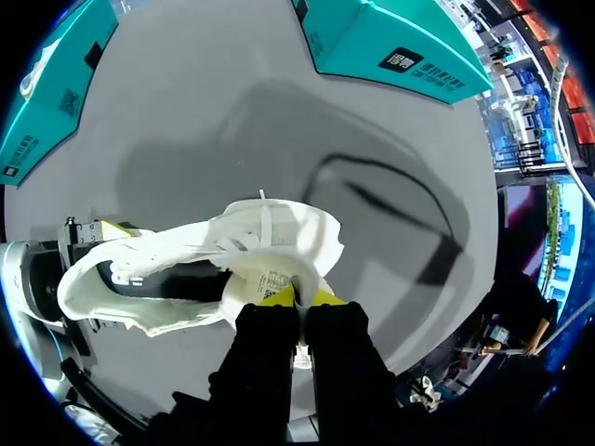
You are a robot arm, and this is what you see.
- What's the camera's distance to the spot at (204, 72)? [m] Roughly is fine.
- 0.19 meters
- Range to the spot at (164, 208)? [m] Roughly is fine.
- 0.19 meters
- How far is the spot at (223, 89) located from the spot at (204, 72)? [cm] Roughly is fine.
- 5 centimeters
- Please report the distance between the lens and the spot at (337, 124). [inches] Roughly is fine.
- 9 inches
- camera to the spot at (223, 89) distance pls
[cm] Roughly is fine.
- 20 centimeters
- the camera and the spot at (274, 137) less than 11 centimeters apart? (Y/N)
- N
